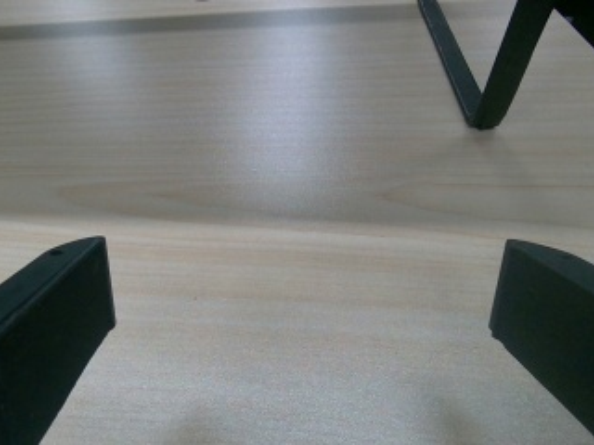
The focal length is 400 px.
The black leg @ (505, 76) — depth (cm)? It's 23.4cm away.
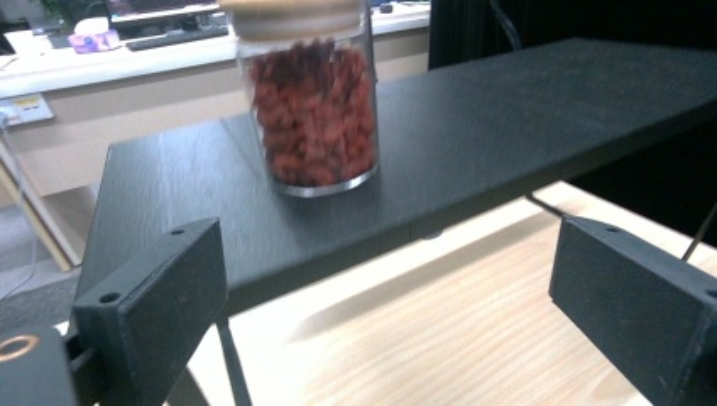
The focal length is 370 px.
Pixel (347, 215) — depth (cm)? It's 16.8cm away.
